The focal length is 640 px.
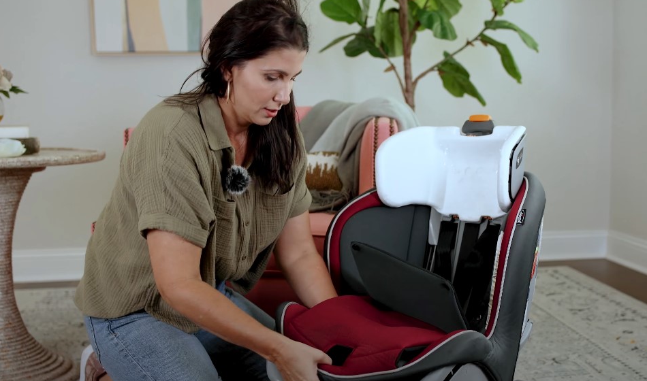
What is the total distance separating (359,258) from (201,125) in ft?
1.20

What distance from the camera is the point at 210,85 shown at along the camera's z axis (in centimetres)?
118

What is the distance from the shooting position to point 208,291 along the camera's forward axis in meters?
1.03

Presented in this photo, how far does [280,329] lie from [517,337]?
0.40 m

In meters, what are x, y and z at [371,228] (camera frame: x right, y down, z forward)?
(0.10, 0.08, 1.30)

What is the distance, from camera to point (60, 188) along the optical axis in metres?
3.02

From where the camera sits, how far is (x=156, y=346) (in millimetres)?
1143

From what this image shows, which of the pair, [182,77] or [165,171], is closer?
[165,171]

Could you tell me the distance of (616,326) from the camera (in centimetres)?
227

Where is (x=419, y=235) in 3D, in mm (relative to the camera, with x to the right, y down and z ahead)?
(197, 91, 1302)

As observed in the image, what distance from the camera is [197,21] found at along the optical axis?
2.94m

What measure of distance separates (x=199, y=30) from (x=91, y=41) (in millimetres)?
495

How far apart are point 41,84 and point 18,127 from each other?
3.81 feet

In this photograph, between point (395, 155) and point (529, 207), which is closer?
point (529, 207)

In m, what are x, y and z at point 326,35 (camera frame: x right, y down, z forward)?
(0.01, -0.74, 3.05)

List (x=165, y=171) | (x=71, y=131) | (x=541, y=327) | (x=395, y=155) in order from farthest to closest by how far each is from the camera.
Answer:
(x=71, y=131), (x=541, y=327), (x=395, y=155), (x=165, y=171)

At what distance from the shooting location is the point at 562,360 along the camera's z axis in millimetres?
1995

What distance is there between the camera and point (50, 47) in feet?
9.54

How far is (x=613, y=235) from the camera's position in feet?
10.9

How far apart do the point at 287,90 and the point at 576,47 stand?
99.8 inches

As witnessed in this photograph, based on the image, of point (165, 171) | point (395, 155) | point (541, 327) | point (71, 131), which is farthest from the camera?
point (71, 131)

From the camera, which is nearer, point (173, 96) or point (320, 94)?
point (173, 96)

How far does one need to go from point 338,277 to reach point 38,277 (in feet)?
7.36
